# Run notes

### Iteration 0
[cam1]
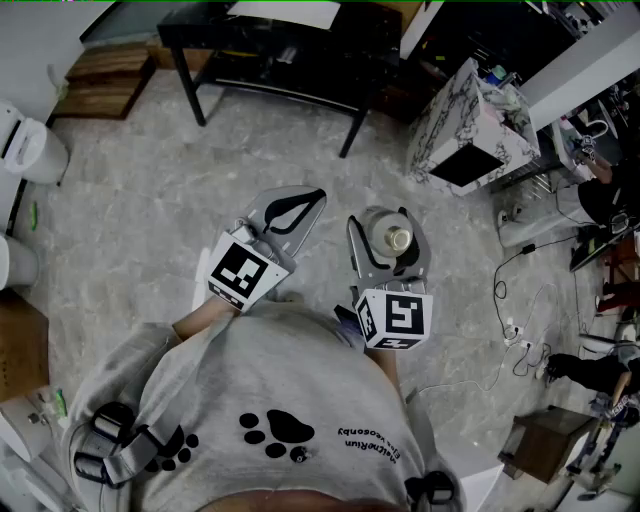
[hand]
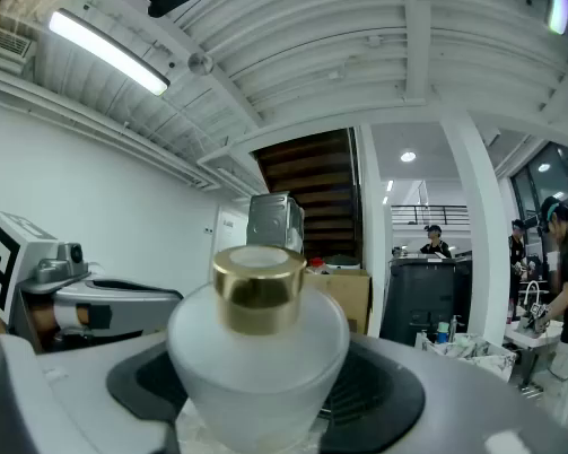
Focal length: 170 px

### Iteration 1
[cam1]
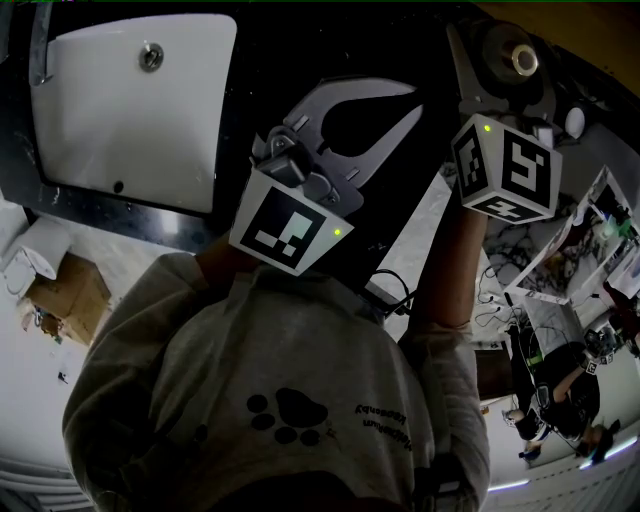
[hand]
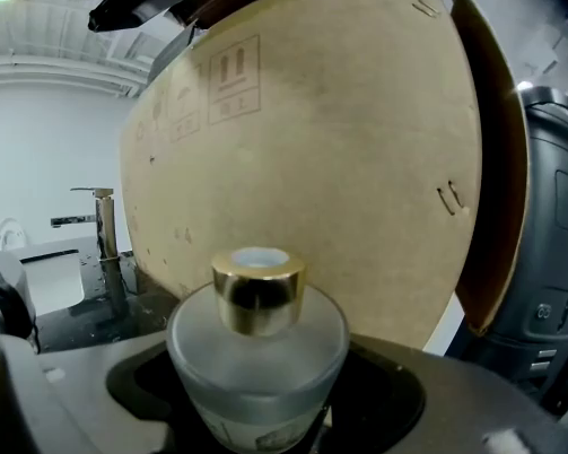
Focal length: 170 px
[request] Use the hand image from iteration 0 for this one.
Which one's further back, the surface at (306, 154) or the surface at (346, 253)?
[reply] The surface at (346, 253)
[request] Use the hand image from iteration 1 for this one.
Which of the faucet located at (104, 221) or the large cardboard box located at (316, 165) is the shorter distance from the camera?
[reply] The large cardboard box
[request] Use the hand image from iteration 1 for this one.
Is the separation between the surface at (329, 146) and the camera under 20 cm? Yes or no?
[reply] Yes
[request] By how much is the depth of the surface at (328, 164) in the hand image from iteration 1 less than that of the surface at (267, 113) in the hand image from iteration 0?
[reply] 170 cm
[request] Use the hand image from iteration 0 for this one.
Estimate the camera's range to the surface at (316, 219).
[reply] 296 cm
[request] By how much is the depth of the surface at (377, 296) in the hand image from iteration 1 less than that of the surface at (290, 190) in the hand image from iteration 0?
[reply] 247 cm
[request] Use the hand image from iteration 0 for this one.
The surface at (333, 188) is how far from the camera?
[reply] 245 cm
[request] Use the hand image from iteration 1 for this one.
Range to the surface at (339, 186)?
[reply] 10 cm
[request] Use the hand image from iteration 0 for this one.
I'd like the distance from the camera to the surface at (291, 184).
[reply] 253 cm
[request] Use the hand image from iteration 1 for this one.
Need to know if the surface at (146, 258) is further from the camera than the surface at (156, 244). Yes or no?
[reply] Yes
